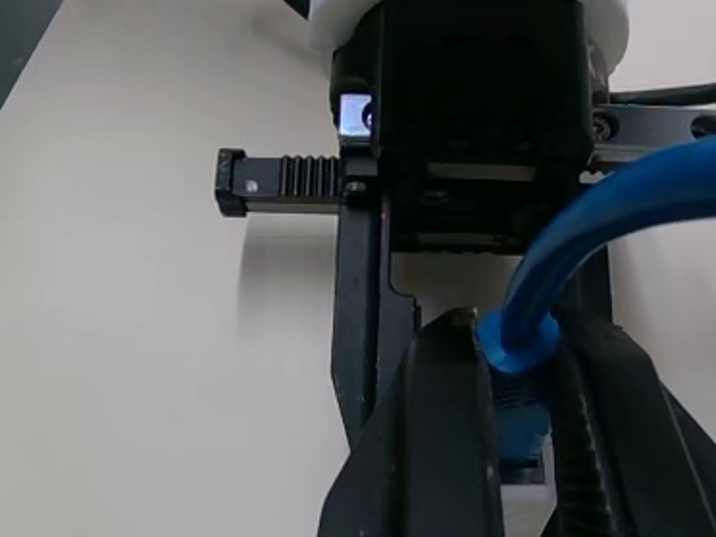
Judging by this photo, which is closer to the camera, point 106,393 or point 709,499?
point 709,499

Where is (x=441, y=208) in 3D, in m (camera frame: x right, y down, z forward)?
(0.015, -0.010, 0.131)

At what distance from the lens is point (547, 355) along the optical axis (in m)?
0.08

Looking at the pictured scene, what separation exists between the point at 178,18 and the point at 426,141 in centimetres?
14.9

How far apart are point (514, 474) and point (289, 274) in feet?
0.28

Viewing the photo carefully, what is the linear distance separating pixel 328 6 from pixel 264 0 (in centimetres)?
11.4

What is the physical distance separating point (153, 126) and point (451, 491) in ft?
0.56

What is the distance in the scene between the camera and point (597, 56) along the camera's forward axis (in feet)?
0.45

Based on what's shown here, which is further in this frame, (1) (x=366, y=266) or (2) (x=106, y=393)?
(2) (x=106, y=393)

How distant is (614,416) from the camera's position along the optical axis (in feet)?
0.22

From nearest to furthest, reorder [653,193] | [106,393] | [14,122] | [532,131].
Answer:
[653,193], [532,131], [106,393], [14,122]

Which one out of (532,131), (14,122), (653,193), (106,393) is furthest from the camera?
(14,122)

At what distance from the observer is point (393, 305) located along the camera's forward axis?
0.396ft

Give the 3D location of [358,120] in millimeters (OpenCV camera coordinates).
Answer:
(0, -24, 126)

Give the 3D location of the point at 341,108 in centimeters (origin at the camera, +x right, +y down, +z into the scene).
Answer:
(-0.3, -2.7, 12.9)

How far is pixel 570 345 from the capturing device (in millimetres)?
79

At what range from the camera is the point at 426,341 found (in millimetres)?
82

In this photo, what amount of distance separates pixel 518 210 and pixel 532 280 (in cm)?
6.0

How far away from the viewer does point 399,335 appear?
0.12 meters

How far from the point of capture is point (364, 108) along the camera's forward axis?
12.6 centimetres

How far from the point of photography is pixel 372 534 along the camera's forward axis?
63 mm

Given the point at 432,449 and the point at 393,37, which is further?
the point at 393,37

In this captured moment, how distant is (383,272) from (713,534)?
0.07m
